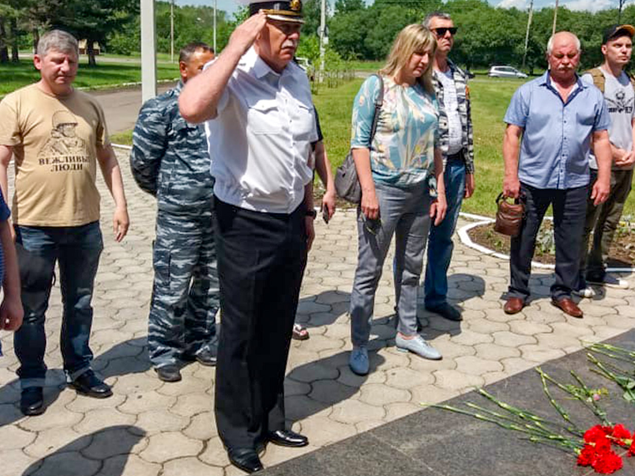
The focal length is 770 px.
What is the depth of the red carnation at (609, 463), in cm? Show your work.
Edge pixels: (592, 463), (623, 463)
Actual size ~ 12.4 cm
Size in the image = 623 - 592 = 31 px
Distance = focal length * actual size / size in the image = 770 * 12.4 / 31 = 308.0 cm
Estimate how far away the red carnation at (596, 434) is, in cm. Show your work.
Edge pixels: (582, 437), (610, 429)
Actual size ~ 12.0 cm
Size in the image = sqrt((610 - 582)**2 + (437 - 429)**2) = 29 px
Distance = focal length * actual size / size in the image = 770 * 12.0 / 29 = 318.6 cm
